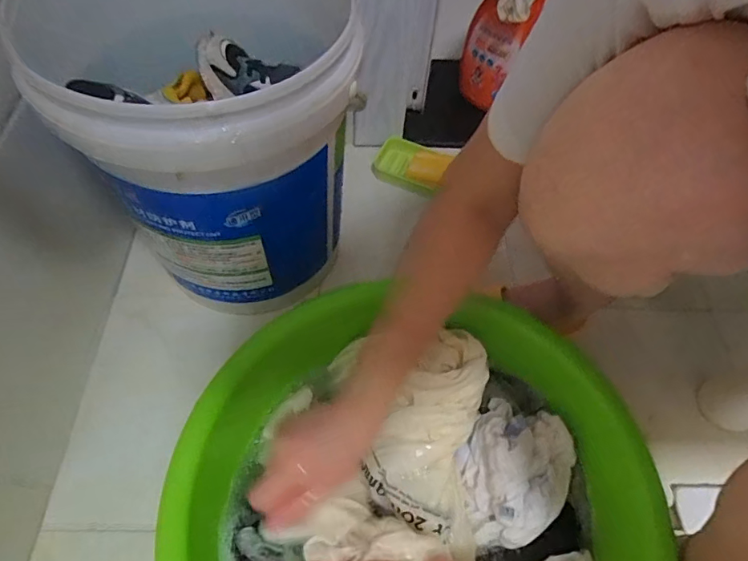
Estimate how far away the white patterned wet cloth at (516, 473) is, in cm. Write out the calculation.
Opposite edges: (502, 397), (502, 548)
Real span ≈ 15.6 cm
Apparent span = 548 - 397 = 151 px
Focal length ≈ 470 px
Distance from the camera = focal length · real span / apparent span = 470 · 15.6 / 151 = 48.6 cm
